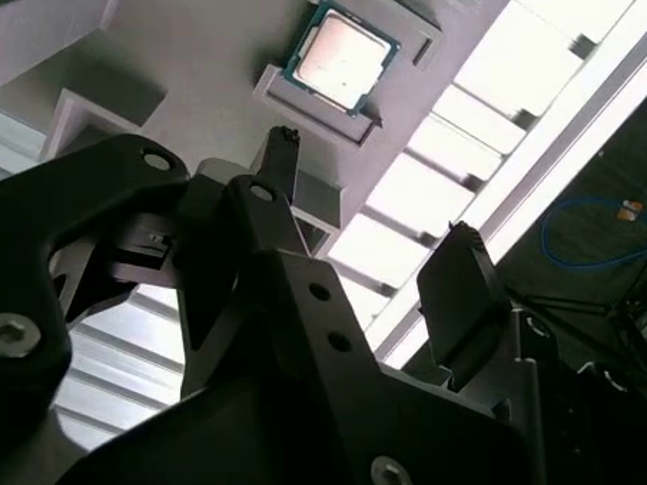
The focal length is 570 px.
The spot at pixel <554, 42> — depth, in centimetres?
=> 25 centimetres
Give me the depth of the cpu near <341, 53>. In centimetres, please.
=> 23 centimetres
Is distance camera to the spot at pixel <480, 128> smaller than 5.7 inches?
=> no
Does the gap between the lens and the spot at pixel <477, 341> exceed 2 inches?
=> yes
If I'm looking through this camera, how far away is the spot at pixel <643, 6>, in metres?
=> 0.24 metres
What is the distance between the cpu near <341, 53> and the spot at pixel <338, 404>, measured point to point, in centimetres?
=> 19 centimetres
